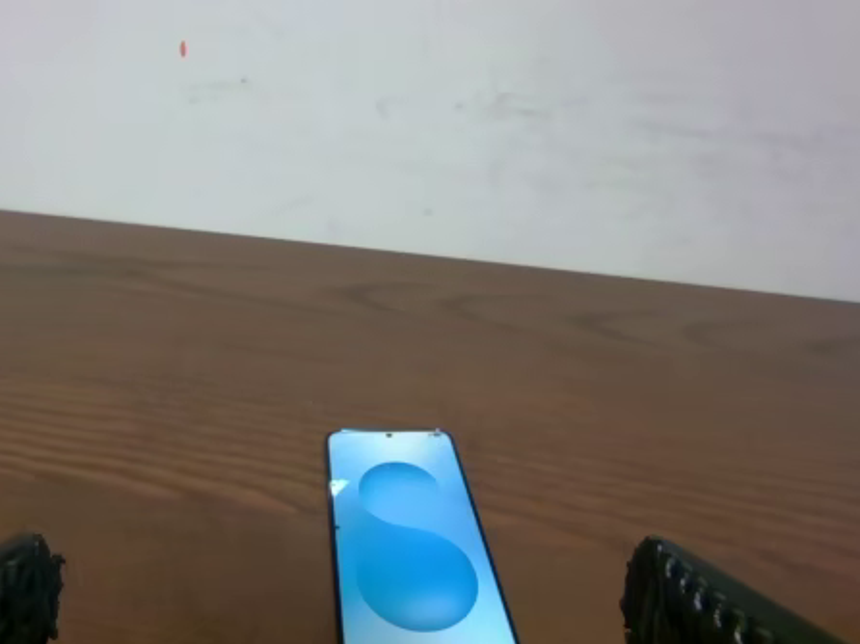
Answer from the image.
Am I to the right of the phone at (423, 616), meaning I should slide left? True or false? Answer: false
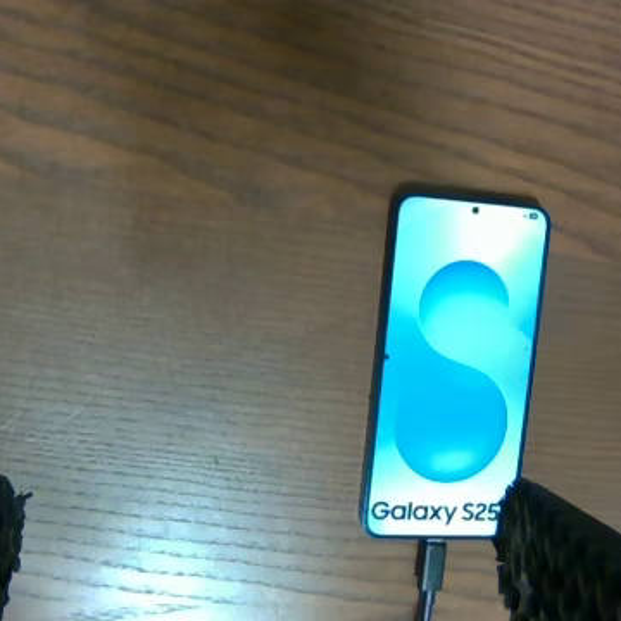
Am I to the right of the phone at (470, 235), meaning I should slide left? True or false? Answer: false
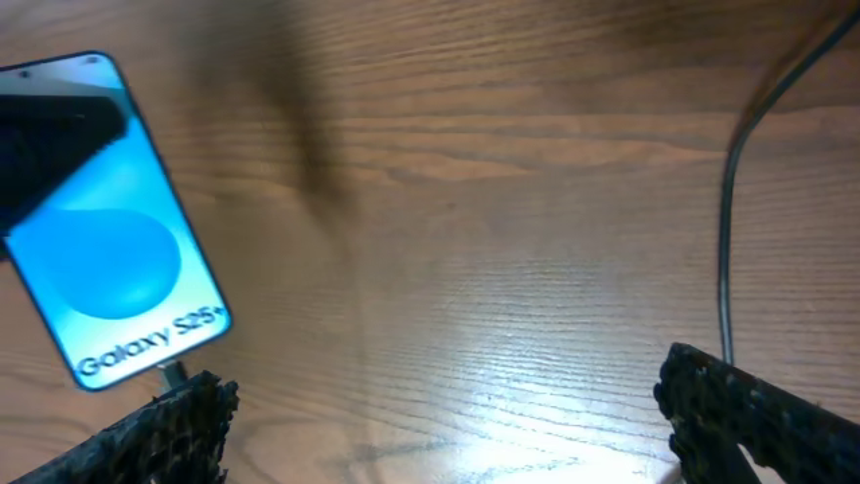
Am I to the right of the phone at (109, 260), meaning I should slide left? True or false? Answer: true
